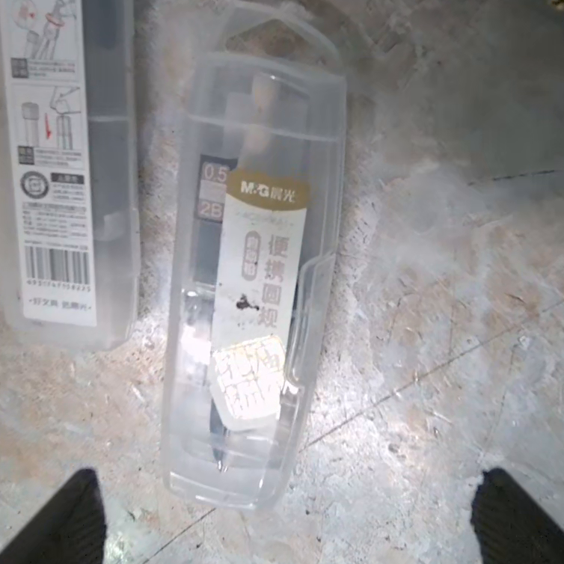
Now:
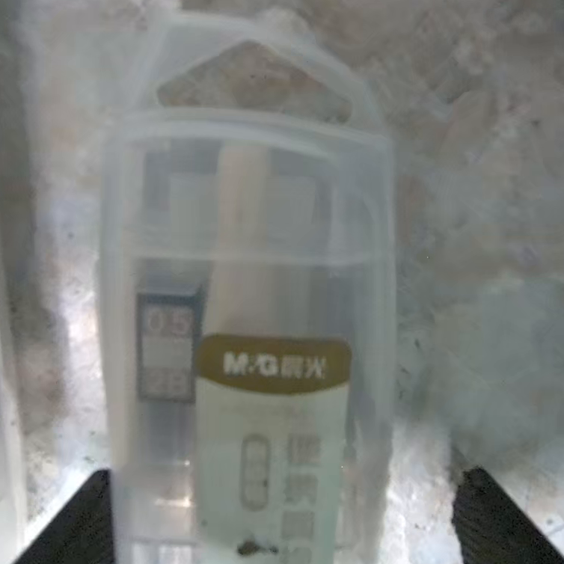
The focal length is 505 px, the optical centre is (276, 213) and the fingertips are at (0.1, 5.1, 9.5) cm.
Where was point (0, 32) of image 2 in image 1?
[143, 16]
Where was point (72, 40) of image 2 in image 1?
[179, 19]
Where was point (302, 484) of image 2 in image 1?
[275, 267]
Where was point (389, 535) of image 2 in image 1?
[359, 342]
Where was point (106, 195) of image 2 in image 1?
[192, 100]
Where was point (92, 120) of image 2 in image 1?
[188, 64]
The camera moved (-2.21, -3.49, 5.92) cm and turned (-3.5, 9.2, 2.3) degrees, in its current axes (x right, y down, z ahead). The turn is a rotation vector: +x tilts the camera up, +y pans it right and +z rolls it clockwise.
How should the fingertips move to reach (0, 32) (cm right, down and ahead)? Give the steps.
Match in image 1: (143, 16)
Lens distortion: small, but non-square pixels can throw off triangulation
Depth by eye ≈ 8.0 cm
Right of the camera ≈ -4.4 cm
Down from the camera ≈ -2.7 cm
Offset = (right, down, depth) − fingertips = (-4.4, -2.7, 8.0) − (0.1, 5.1, 9.5) = (-4.5, -7.8, -1.5) cm
Between the fingers? no
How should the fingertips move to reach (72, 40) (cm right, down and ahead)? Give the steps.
Match in image 1: (179, 19)
Lens distortion: small, but non-square pixels can throw off triangulation
Depth by eye ≈ 8.0 cm
Right of the camera ≈ -3.3 cm
Down from the camera ≈ -2.6 cm
Offset = (right, down, depth) − fingertips = (-3.3, -2.6, 8.0) − (0.1, 5.1, 9.5) = (-3.4, -7.7, -1.5) cm
Between the fingers? no
